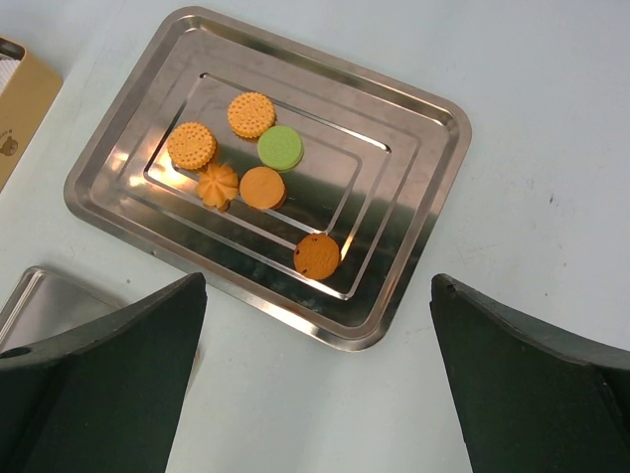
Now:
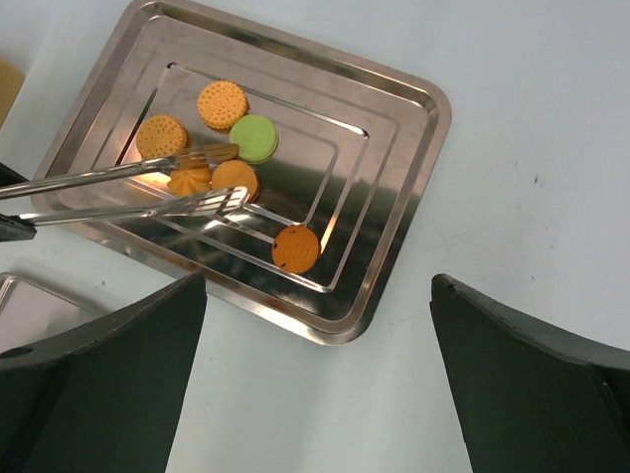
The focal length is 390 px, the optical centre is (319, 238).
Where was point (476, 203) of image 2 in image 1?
[493, 219]
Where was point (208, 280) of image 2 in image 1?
[229, 282]
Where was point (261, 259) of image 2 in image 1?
[283, 265]
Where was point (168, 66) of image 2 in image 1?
[201, 76]
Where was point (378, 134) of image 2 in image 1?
[400, 150]
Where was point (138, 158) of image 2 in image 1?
[168, 162]
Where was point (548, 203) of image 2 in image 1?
[562, 222]
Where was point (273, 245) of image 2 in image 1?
[295, 252]
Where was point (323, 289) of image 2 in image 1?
[341, 296]
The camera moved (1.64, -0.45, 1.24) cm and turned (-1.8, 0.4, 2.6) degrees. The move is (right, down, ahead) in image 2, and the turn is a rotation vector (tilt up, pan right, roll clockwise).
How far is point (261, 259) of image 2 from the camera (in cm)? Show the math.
In image 1: (283, 265)
Lens distortion: small
With the camera's turn undone = (283, 265) rotated by (1.8, -0.4, -2.6) degrees = (281, 254)
Shift in x = 281 - 261 = 20 px
Pixels from centre = 281 - 319 = -38 px
Depth = (focal length × move right - pixels from centre × move ahead) / shift = (390 × 1.64 - (-38) × 1.24) / 20 = (639.6 - (-47.12)) / 20 = 686.72 / 20 = 34.3 cm
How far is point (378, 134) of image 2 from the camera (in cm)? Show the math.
In image 1: (400, 150)
Lens distortion: small
With the camera's turn undone = (400, 150) rotated by (1.8, -0.4, -2.6) degrees = (393, 134)
Shift in x = 393 - 378 = 15 px
Pixels from centre = 393 - 319 = 74 px
Depth = (focal length × move right - pixels from centre × move ahead) / shift = (390 × 1.64 - 74 × 1.24) / 15 = (639.6 - 91.76) / 15 = 547.84 / 15 = 36.5 cm
